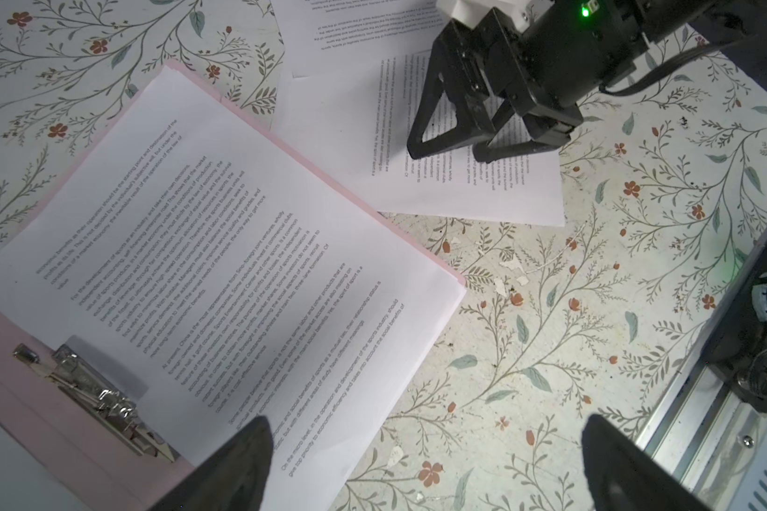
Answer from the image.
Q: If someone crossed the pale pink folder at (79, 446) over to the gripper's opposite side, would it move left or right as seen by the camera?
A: Right.
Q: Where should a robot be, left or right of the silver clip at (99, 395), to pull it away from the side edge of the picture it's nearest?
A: Right.
